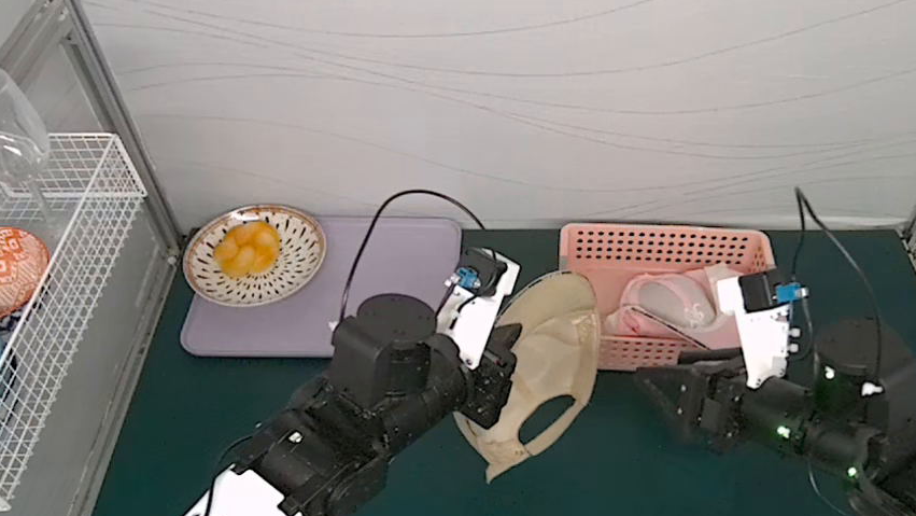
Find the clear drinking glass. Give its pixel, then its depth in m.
(6, 139), 0.698 m
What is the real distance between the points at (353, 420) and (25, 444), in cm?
28.4
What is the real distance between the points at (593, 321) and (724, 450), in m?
0.253
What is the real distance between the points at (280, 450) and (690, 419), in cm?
31.9
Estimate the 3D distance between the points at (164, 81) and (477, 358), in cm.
68.4
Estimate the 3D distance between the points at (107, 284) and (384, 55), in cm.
47.6
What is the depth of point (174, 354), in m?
1.080
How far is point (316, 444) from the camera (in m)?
0.545
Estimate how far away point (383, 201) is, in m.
0.568
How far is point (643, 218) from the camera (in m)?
1.255
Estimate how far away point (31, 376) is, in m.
0.633
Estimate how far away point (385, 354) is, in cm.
52.2
